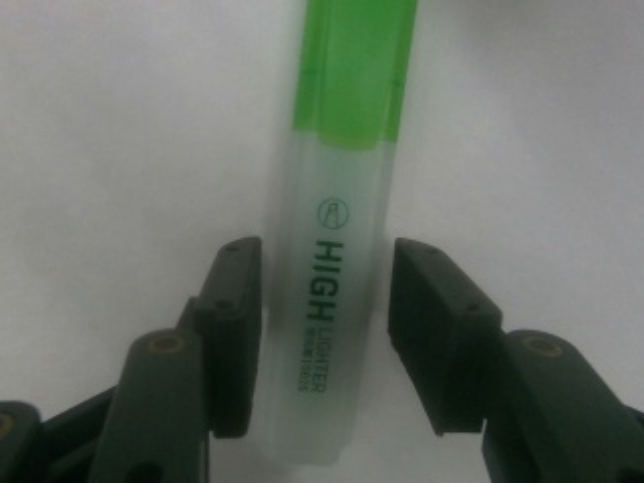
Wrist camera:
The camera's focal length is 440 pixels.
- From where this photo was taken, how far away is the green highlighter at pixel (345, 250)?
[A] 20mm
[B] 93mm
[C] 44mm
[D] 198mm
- [B]
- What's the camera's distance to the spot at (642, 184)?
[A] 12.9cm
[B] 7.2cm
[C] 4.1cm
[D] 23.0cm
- [A]
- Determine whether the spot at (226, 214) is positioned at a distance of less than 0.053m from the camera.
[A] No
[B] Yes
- [A]
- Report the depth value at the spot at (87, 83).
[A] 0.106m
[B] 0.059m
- [A]
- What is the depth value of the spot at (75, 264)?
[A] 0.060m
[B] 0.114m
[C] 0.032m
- [B]
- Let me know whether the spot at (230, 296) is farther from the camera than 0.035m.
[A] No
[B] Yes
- [B]
